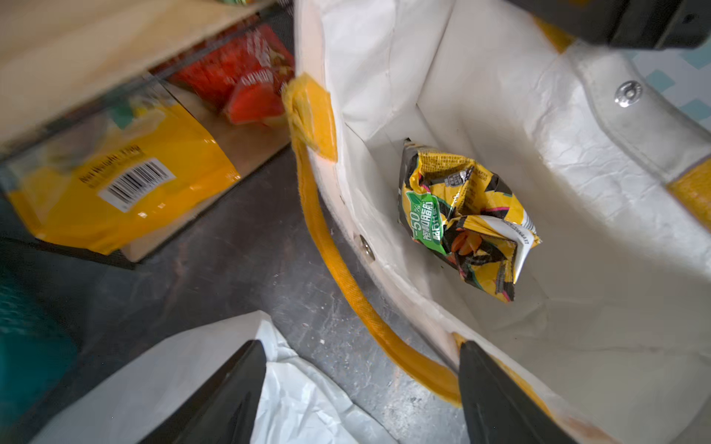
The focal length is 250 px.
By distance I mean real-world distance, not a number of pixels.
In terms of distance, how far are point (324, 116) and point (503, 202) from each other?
0.163 metres

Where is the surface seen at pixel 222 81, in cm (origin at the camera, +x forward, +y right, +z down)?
(24.8, -13.7, -12.4)

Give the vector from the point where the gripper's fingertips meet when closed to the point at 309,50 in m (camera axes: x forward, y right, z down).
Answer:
(0.027, -0.024, -0.125)

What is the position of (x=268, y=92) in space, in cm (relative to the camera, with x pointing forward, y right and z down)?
(20.3, -7.5, -9.3)

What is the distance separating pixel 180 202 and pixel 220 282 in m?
0.090

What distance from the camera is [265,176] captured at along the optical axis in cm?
31.0

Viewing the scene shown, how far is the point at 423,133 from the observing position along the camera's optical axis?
0.318m

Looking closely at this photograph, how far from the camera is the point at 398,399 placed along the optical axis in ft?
0.859

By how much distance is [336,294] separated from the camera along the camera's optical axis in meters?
0.282

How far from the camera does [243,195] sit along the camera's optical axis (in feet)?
0.981

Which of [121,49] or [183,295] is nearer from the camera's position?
[121,49]

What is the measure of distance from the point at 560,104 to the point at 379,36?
134mm

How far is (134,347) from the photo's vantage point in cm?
24.1

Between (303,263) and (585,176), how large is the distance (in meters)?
0.261

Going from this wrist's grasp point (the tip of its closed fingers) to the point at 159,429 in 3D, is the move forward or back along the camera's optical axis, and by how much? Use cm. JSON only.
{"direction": "back", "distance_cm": 3.7}

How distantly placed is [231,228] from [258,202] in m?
0.042

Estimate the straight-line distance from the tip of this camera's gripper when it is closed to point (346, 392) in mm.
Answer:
202

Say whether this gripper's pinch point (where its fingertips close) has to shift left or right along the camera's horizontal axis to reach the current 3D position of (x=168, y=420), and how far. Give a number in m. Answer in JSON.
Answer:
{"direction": "left", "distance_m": 0.045}

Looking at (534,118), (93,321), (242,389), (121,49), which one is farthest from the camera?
(93,321)

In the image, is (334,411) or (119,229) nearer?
(119,229)

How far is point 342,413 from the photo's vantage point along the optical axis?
0.247 m

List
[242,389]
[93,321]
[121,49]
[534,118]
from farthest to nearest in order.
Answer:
[93,321]
[534,118]
[121,49]
[242,389]

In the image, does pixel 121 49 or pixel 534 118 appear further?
pixel 534 118

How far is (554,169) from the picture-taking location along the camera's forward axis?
0.606 feet

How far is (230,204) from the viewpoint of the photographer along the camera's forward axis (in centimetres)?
29.4

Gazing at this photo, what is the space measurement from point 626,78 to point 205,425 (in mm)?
229

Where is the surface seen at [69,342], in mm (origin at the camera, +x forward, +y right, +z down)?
(229, -267, 110)
